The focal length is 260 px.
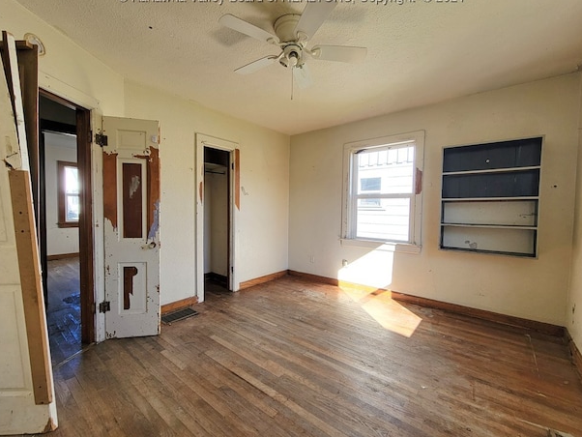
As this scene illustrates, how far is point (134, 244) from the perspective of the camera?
2.48 metres

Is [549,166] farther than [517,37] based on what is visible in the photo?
Yes

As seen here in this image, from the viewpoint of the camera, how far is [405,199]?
3.56 m

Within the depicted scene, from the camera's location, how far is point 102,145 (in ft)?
7.77

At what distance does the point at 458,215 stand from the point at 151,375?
139 inches

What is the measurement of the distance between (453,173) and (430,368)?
2.15 m

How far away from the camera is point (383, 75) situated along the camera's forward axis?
8.42 feet

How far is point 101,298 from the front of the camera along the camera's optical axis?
2.43 meters

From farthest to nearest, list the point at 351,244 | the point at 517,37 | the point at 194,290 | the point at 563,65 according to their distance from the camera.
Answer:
the point at 351,244, the point at 194,290, the point at 563,65, the point at 517,37

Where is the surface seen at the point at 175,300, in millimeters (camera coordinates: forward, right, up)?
(3158, -1418, -1004)

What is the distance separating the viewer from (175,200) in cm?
311

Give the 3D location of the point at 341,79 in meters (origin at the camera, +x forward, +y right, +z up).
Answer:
(2.65, 0.52, 1.42)

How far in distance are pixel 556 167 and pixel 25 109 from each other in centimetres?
428

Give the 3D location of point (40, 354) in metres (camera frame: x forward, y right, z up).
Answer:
(1.41, -1.38, -0.75)

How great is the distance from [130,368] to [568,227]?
13.7 ft

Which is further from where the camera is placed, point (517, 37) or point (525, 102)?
point (525, 102)

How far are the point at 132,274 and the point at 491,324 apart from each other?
3.83 metres

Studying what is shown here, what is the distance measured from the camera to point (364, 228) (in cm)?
400

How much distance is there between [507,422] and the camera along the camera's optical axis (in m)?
1.55

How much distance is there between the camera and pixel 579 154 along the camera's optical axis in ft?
8.02

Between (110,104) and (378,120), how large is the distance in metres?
3.26

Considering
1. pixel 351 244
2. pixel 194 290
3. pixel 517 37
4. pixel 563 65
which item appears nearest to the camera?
pixel 517 37
